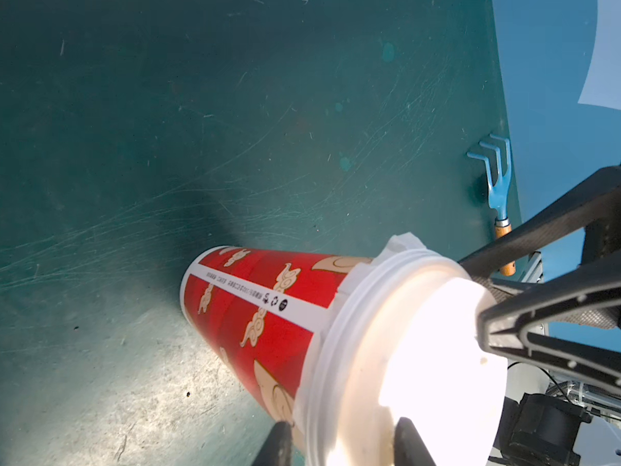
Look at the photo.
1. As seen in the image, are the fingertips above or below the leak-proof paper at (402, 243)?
Below.
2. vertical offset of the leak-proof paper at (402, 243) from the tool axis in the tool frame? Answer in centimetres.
Up 2.9 cm.
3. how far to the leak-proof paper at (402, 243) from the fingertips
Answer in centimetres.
5.6 cm.
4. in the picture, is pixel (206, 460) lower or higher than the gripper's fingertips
Lower.
